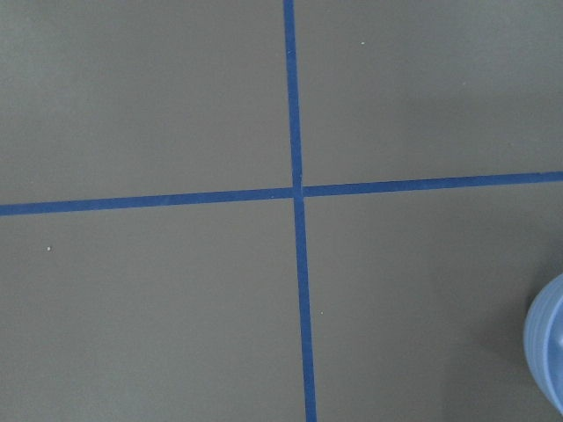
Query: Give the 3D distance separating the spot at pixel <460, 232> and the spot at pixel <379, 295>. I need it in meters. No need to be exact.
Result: 0.10 m
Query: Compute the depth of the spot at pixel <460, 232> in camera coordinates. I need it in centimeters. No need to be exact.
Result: 38 cm
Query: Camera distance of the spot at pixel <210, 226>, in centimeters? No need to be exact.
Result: 38 cm
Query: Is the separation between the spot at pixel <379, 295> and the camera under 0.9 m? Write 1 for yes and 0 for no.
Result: 1
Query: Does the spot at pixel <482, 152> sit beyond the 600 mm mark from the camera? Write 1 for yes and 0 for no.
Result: 0
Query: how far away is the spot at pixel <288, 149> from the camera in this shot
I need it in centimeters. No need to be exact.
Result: 38 cm
